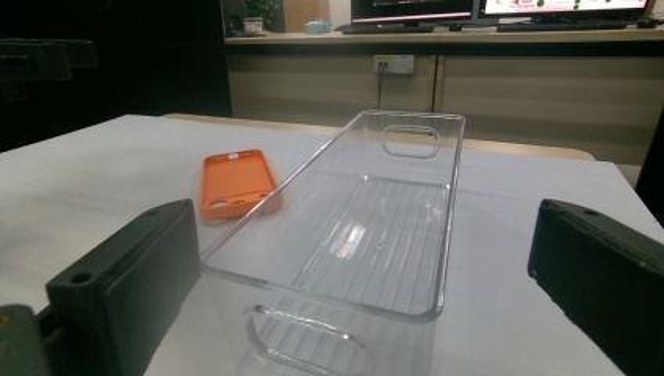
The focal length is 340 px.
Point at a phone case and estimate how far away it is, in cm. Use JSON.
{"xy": [238, 182], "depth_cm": 37.5}
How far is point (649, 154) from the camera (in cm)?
102.5
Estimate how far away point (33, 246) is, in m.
0.28
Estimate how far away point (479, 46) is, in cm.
100.8
